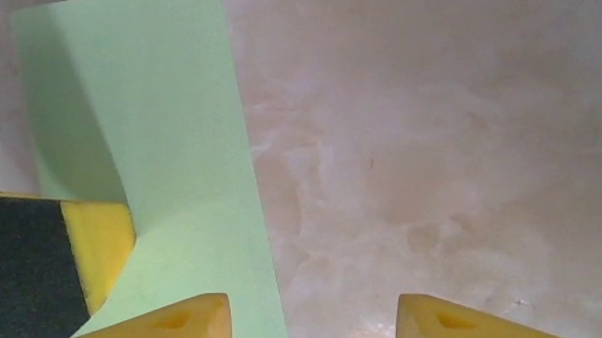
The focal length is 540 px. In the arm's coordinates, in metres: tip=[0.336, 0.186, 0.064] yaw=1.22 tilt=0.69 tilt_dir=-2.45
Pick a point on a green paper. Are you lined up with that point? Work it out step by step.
Green paper: at (134, 100)
Going straight down, the gripper lands at: (435, 234)
Gap right in the picture ≈ -0.115 m
Gap up in the picture ≈ 0.029 m
Picture right, in the arm's axes = (cos(yaw), sin(yaw)) = (cos(1.22), sin(1.22)) = (0.344, 0.939)
Picture up, in the arm's axes = (-sin(yaw), cos(yaw)) = (-0.939, 0.344)
Move = gap right · picture right + gap up · picture up = -0.115 · (0.344, 0.939) + 0.029 · (-0.939, 0.344) = (-0.067, -0.098) m
Goal = tip + move = (0.336, 0.186) + (-0.067, -0.098) = (0.269, 0.088) m
Distance to move = √((-0.067)² + (-0.098)²) = 0.119 m
Lined up (within 0.02 m)? 0.119 ≥ 0.02, so no
